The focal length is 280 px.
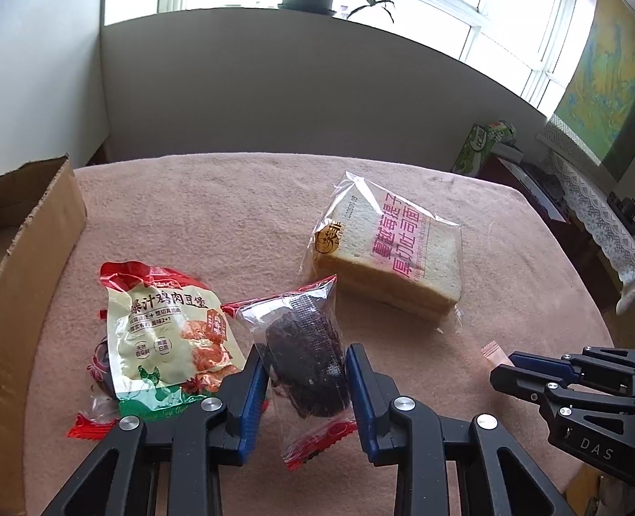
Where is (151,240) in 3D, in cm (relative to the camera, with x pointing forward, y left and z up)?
(18.5, 12.5, 1.5)

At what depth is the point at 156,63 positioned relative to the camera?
0.460 m

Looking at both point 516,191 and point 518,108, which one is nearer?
point 516,191

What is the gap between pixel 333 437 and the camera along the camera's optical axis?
0.099 meters

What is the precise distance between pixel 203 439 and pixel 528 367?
0.198m

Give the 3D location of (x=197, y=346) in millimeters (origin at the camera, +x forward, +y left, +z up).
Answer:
(120, 57, -42)

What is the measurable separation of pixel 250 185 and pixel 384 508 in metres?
0.267

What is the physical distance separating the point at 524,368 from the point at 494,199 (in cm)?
30.2

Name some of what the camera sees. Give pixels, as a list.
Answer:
- cardboard box [18,259]

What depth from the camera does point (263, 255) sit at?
0.646 ft

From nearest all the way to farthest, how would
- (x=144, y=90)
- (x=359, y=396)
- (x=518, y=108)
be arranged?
1. (x=359, y=396)
2. (x=144, y=90)
3. (x=518, y=108)

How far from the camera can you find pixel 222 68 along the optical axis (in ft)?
1.729

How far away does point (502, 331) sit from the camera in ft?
0.636

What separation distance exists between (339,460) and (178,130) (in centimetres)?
76.2

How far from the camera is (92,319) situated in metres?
0.132

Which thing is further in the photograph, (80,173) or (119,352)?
(80,173)

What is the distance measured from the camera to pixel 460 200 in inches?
12.71

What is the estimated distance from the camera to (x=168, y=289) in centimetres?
13.3
